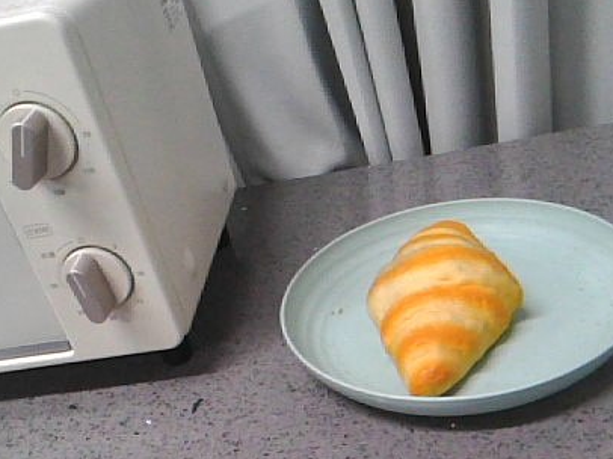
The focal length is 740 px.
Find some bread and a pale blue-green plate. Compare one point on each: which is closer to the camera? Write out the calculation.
Bread: at (444, 299), depth ≈ 37.3 cm
Pale blue-green plate: at (582, 272), depth ≈ 42.9 cm
Depths: 37.3 < 42.9
Closer: bread
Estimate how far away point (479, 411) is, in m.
0.341
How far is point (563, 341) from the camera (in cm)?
38.4
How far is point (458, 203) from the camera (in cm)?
49.2
